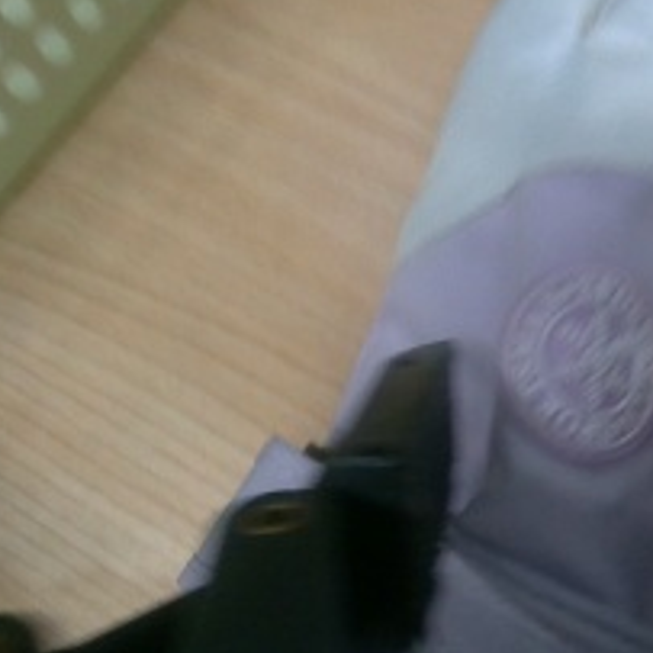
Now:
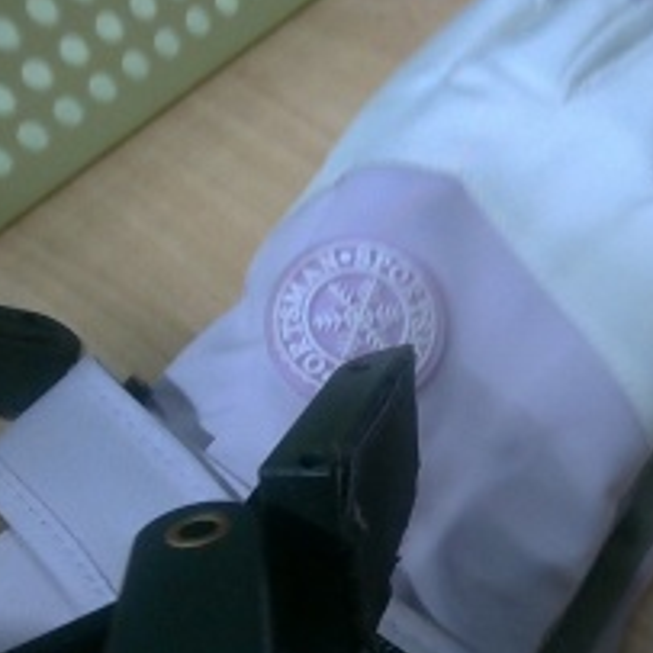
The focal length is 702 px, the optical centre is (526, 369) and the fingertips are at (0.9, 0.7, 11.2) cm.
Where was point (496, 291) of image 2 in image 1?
out of view
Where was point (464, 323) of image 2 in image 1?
out of view
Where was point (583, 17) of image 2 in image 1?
out of view
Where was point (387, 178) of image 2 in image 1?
[575, 185]
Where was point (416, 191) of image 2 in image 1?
[611, 196]
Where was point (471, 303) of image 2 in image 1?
out of view
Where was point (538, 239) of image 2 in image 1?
out of view
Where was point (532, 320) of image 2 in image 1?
out of view
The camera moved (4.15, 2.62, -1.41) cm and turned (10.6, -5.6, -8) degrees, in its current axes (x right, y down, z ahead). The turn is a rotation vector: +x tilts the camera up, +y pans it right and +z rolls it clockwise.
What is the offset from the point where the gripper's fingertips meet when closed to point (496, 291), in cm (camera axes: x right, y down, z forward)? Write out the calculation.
Match in image 1: out of view, so can't triangulate
Depth ≈ 11.5 cm
Right of the camera = (x − centre x) × depth ÷ focal length = (496 − 526) × 11.5 ÷ 702 = -0.5 cm
Down from the camera = (y − centre y) × depth ÷ focal length = (291 − 369) × 11.5 ÷ 702 = -1.3 cm
From the fingertips = (right, down, depth) − fingertips = (-0.5, -1.3, 11.5) − (0.9, 0.7, 11.2) = (-1.4, -2.0, 0.3) cm
Between the fingers? maybe
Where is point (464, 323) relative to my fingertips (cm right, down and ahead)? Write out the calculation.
Match in image 1: out of view, so can't triangulate
Depth ≈ 11.2 cm
Right of the camera = (x − centre x) × depth ÷ focal length = (464 − 526) × 11.2 ÷ 702 = -1.0 cm
Down from the camera = (y − centre y) × depth ÷ focal length = (323 − 369) × 11.2 ÷ 702 = -0.7 cm
From the fingertips = (right, down, depth) − fingertips = (-1.0, -0.7, 11.2) − (0.9, 0.7, 11.2) = (-1.9, -1.4, 0.0) cm
Between the fingers? maybe
